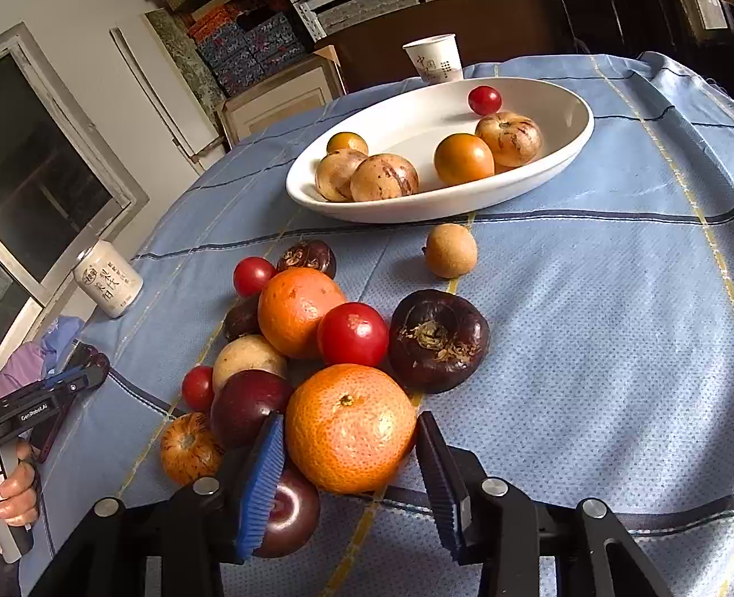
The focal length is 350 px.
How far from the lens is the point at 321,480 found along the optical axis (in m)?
0.101

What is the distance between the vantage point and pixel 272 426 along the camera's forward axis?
0.335 ft

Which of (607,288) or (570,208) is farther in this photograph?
(570,208)

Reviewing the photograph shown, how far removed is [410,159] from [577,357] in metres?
0.220

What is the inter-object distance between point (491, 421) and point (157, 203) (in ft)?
5.071

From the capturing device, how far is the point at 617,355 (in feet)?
0.378

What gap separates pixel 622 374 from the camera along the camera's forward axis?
110 mm

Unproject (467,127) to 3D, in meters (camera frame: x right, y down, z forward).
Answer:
(0.095, -0.163, 0.294)

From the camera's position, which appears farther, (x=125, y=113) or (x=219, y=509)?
(x=125, y=113)

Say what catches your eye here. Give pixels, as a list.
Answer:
- dish [576, 133]

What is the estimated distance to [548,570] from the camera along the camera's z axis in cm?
7.4

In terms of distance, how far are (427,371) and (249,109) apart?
158.8cm

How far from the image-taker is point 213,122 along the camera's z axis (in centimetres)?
143.5

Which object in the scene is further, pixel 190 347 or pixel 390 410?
pixel 190 347

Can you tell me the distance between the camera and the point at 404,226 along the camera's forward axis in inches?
8.95

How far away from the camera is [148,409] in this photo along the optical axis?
20.8cm

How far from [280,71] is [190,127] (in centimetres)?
49.8

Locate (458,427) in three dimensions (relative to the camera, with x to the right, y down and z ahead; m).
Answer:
(0.036, 0.049, 0.125)
